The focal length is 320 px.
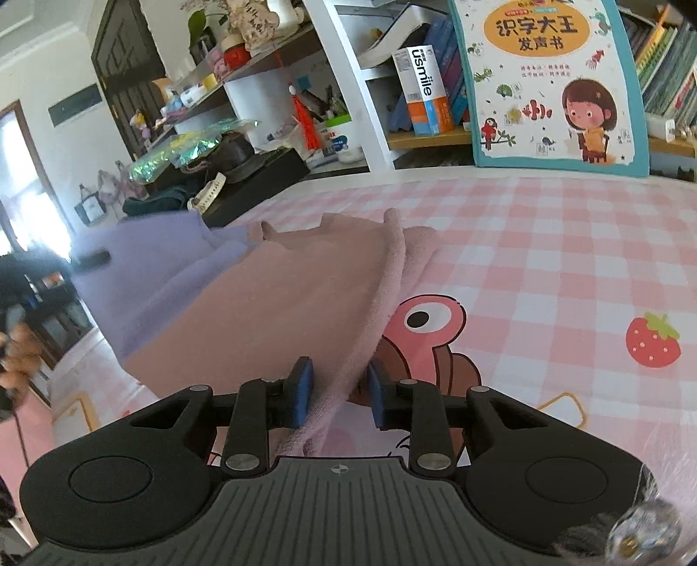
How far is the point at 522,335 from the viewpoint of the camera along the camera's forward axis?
154mm

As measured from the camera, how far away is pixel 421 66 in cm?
37.6

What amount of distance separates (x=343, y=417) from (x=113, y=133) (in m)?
2.776

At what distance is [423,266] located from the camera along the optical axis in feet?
0.764

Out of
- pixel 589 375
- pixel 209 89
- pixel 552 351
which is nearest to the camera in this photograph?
pixel 589 375

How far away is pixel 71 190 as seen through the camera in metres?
1.743

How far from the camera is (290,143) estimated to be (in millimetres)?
684

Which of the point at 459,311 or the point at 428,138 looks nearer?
the point at 459,311

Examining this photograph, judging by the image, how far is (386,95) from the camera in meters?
0.479

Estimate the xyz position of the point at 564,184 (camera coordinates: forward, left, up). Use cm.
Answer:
(27.3, -24.2, 11.4)

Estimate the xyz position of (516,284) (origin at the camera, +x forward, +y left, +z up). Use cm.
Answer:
(18.7, -11.5, 0.4)

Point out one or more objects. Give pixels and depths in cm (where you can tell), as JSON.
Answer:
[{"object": "pink-and-lilac garment", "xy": [279, 301]}, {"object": "picture book", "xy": [549, 79], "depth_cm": 26.5}, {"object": "dark case", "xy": [257, 174], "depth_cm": 58.8}, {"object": "checked tabletop", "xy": [545, 270], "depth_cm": 18.7}]

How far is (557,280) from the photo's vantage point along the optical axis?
0.174 metres

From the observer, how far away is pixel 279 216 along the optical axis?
1.569 ft

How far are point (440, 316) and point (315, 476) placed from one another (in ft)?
0.499

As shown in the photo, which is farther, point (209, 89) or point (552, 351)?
point (209, 89)

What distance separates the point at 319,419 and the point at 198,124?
3.826 feet

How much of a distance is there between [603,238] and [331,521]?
0.261 metres
